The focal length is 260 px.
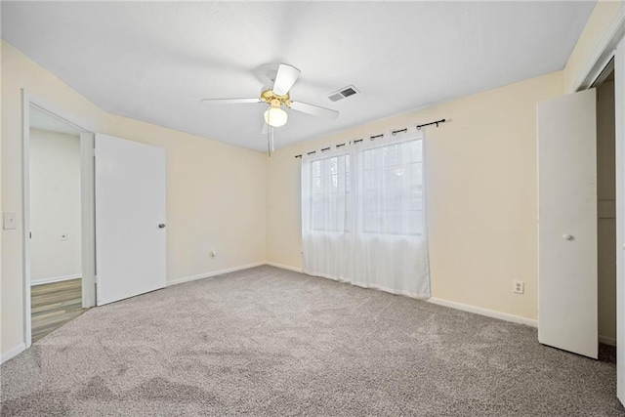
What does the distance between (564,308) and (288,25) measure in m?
2.78

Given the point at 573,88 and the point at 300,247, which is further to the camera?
the point at 300,247

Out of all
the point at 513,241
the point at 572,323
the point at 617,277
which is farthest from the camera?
the point at 513,241

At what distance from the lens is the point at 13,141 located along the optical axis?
192 cm

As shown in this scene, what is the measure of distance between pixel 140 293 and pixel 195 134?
2.37 metres

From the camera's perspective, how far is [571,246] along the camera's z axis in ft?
6.10

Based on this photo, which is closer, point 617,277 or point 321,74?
point 617,277

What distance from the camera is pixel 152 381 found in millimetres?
1595

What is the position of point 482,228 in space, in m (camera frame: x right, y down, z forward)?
(1.75, 0.20, 2.63)

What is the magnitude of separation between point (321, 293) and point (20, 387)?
2577 mm

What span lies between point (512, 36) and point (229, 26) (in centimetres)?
193

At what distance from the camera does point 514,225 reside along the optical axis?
2.45 m

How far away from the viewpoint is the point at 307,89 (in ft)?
8.33

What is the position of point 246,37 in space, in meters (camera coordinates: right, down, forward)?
(-0.45, -1.18, 1.77)

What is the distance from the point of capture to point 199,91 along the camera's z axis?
2.56 meters

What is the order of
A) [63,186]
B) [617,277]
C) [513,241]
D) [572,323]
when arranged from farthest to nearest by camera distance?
[63,186] → [513,241] → [572,323] → [617,277]

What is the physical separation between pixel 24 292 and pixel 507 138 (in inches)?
172

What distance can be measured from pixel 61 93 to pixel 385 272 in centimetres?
393

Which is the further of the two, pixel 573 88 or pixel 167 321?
pixel 167 321

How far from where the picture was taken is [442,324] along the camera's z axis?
2379 mm

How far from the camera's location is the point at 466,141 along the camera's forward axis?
2729mm

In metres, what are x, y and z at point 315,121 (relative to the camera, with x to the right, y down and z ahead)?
(0.05, -1.17, 3.44)

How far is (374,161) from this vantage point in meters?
3.43
